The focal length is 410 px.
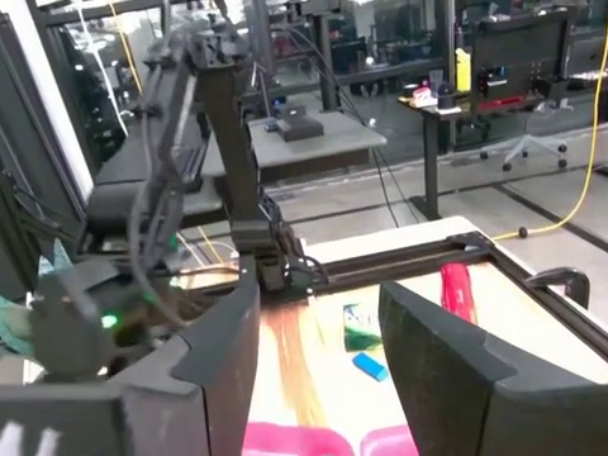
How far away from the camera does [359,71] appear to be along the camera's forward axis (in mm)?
3529

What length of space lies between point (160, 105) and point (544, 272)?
56.1 cm

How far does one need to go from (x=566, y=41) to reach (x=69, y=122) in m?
3.32

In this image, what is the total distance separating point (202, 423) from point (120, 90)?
12.496 feet

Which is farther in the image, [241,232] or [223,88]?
[241,232]

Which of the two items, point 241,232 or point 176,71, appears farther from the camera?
point 241,232

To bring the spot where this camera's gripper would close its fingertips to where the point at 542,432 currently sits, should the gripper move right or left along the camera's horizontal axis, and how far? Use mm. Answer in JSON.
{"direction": "right", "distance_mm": 23}

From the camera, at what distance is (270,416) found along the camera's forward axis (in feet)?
1.57

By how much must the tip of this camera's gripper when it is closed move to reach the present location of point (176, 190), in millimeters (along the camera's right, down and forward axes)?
(-112, -50, 227)

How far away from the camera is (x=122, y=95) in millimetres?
3355

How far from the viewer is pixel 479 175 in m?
3.52

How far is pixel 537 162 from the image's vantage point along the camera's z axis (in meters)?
3.56

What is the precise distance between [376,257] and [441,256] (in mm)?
109

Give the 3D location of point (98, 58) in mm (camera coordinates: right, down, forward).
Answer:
(-1668, -1369, 3218)

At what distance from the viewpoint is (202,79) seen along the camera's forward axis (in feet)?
1.60

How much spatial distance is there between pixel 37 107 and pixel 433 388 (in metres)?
3.50

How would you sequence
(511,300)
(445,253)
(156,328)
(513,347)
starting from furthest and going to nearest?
1. (445,253)
2. (511,300)
3. (156,328)
4. (513,347)

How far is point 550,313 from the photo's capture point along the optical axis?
0.57 metres

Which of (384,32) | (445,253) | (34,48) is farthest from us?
(384,32)

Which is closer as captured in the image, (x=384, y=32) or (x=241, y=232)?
(x=241, y=232)

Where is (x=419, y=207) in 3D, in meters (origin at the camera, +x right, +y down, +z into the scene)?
(0.857, -0.156, 3.095)

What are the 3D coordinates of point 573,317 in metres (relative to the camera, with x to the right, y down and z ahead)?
(0.346, 0.115, 0.541)

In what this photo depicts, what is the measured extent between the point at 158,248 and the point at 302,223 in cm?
284.2

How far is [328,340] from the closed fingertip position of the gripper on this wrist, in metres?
0.50

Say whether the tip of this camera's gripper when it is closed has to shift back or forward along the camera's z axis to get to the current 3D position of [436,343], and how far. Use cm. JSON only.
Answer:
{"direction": "back", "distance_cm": 3.5}

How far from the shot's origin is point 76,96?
326.7 centimetres

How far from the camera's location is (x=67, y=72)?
125.08 inches
